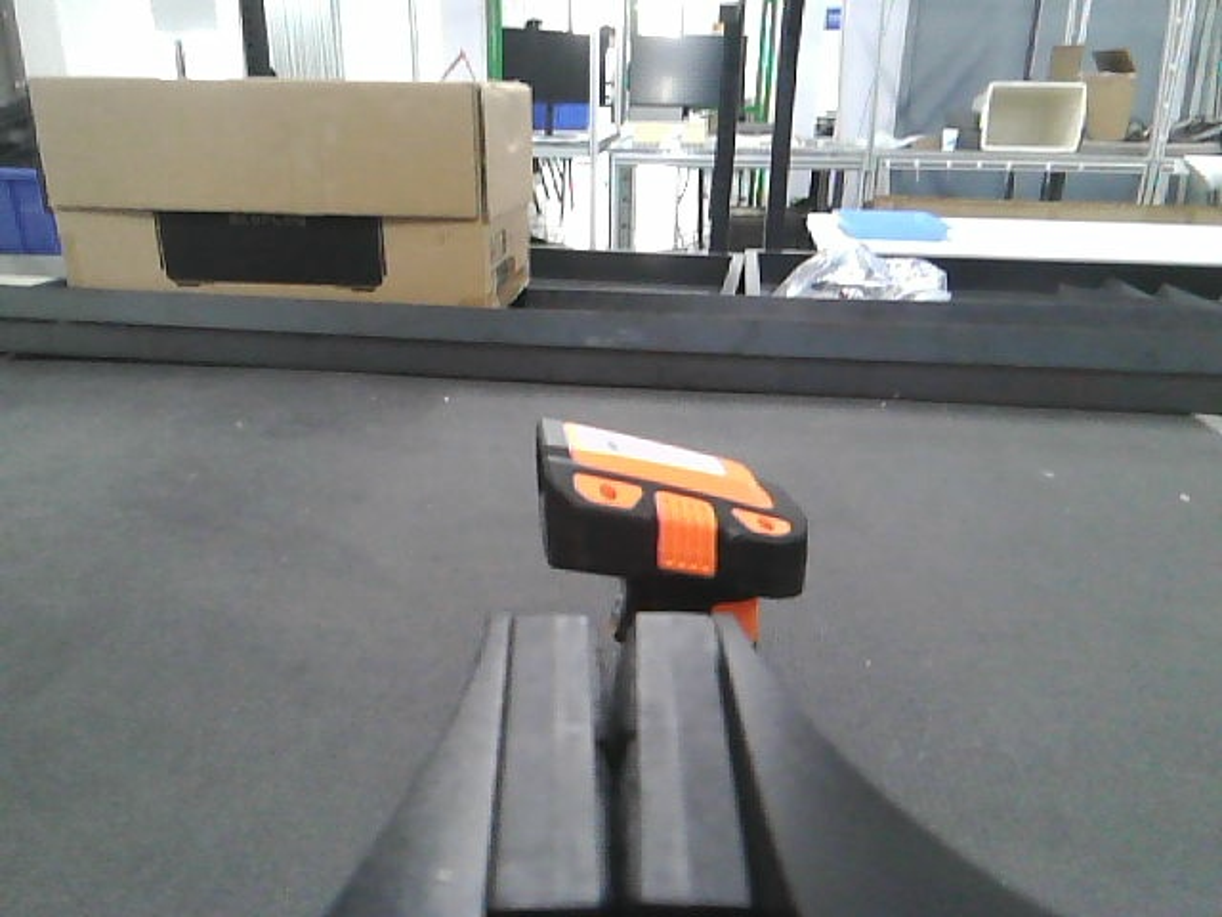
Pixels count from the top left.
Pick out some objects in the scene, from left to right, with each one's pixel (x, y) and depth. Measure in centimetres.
large cardboard box: [277, 188]; 98.6 cm
clear plastic bag: [844, 272]; 166.5 cm

